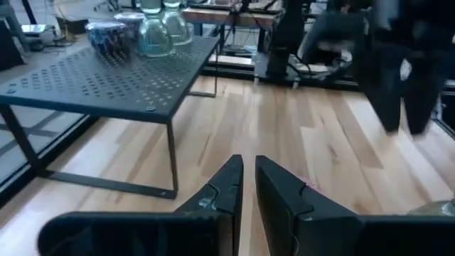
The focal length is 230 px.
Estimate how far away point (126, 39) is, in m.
0.397
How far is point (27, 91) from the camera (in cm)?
26.3
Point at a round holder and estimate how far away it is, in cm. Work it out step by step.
Location: (106, 33)
Opposite edges: (88, 38), (125, 36)
Size in pixels = √((125 − 88)² + (38 − 36)²) = 37 px
True size ≈ 5.7 cm
Depth = focal length × true size / size in pixels = 230 × 5.7 / 37 = 35.4 cm
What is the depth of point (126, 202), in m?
0.307
